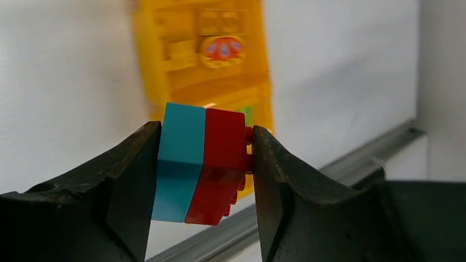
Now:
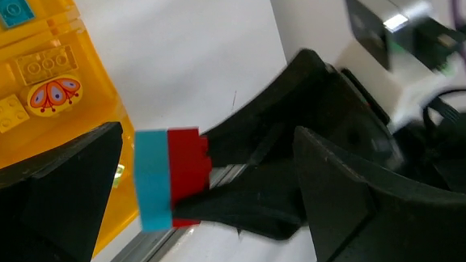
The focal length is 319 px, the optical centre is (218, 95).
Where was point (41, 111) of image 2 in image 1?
[208, 61]
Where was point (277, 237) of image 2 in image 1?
moved
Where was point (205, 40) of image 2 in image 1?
[350, 46]
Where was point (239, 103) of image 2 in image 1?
[361, 120]
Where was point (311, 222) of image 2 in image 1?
on the gripper
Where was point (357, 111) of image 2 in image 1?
moved
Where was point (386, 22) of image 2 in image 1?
out of view
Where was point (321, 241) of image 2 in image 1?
on the gripper
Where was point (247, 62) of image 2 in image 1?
[380, 82]
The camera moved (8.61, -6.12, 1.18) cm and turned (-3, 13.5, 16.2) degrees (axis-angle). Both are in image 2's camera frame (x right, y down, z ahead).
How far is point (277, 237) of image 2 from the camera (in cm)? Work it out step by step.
Same point in image 1: it moved, so can't triangulate
Depth ≈ 20.6 cm
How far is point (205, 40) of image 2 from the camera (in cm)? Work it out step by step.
Same point in image 1: (350, 46)
Lens distortion: small
Without the rotation = (350, 46) rotated by (3, -13.5, -16.2) degrees = (251, 9)
Shift in x = 251 - 205 = 46 px
Pixels from centre = 251 - 218 = 33 px
Depth = (focal length · move right - pixels from centre · move ahead) / shift = (319 · 8.61 - 33 · 1.18) / 46 = (2746.59 - 38.94) / 46 = 2707.65 / 46 = 58.9 cm
